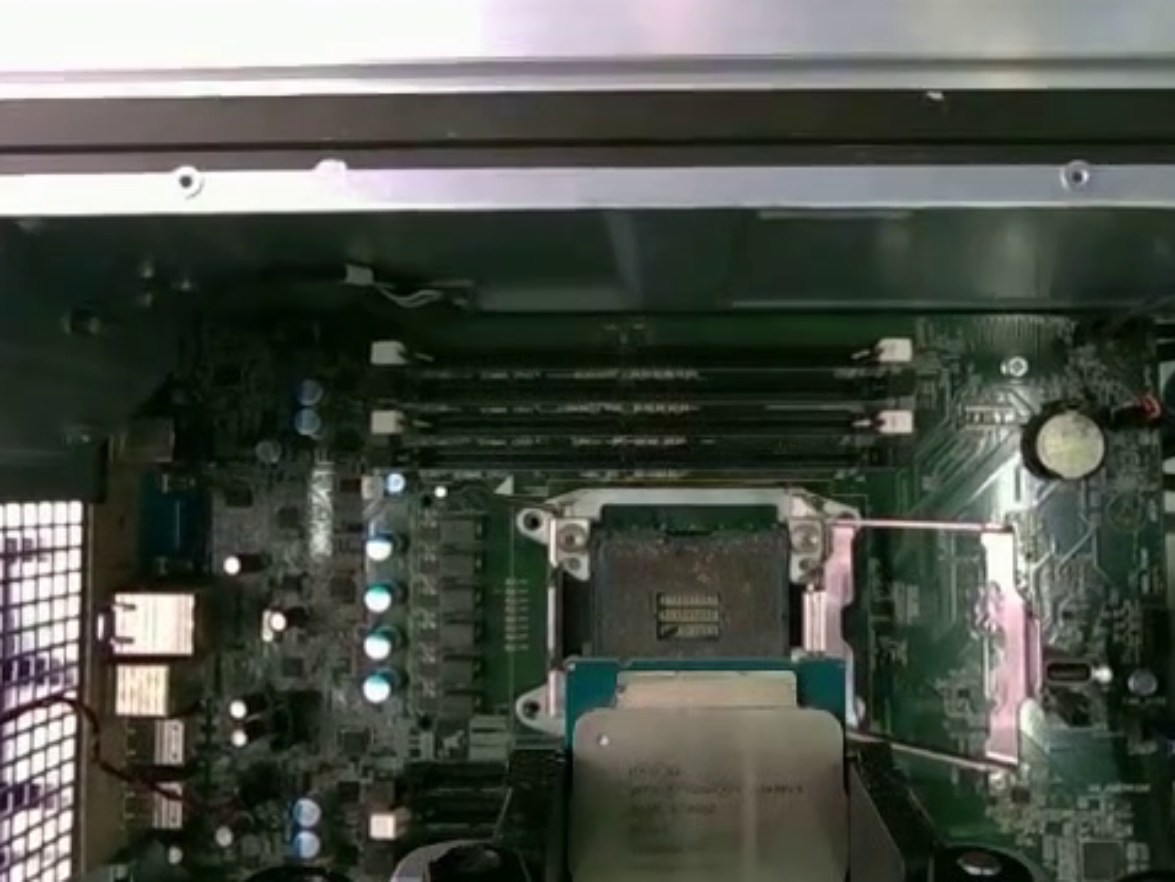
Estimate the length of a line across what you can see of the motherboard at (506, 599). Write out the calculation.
Physical span ≈ 29.9 cm
Edges: (121, 595), (1164, 606)
Span in pixels = sqrt((1164 - 121)^2 + (606 - 595)^2) = 1043 px
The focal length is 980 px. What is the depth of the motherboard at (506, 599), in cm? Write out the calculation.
Distance = focal length * physical span / span in pixels = 980 * 29.9 / 1043 = 28.1 cm
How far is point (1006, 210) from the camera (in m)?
0.151
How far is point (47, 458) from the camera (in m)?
0.243
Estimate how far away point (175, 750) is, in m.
0.278
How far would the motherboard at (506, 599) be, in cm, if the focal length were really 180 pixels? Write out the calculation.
Distance = focal length * physical span / span in pixels = 180 * 29.9 / 1043 = 5.2 cm
